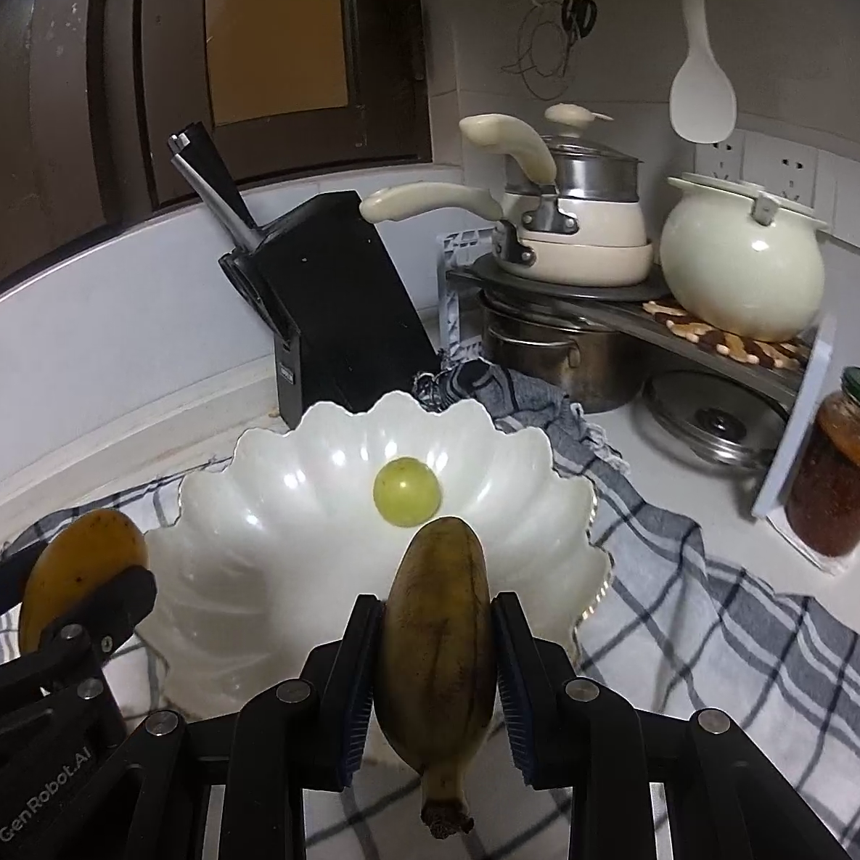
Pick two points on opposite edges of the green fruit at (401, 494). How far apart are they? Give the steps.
Physical span ≈ 4.8 cm
Edge pixels: (377, 507), (436, 477)
Apparent span = sqrt((436 - 377)^2 + (507 - 477)^2) = 66 px
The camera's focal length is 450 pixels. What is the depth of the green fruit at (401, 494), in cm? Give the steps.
Depth = focal length * physical span / apparent span = 450 * 4.8 / 66 = 32.7 cm
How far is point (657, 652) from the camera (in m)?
0.24
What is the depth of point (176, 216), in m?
0.33
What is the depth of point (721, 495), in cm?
35.1
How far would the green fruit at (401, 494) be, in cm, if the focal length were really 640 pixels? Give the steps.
Depth = focal length * physical span / apparent span = 640 * 4.8 / 66 = 46.5 cm
